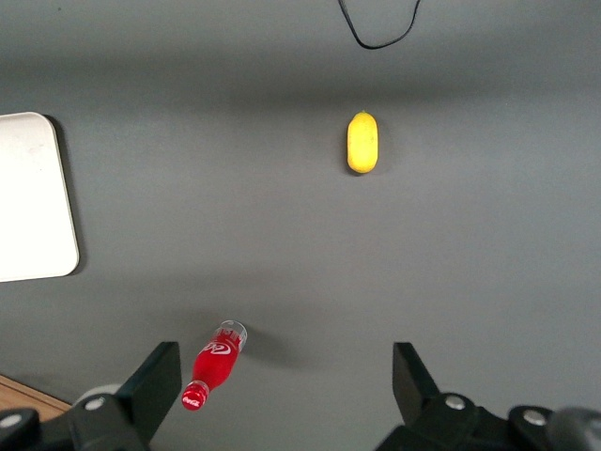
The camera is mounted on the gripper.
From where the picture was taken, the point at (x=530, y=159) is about 56 centimetres away.
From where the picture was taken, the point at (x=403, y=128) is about 56 centimetres away.
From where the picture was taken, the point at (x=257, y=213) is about 58 centimetres away.
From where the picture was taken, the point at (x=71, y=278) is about 61 centimetres away.
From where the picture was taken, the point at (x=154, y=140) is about 57 centimetres away.
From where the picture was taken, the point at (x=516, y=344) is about 61 centimetres away.
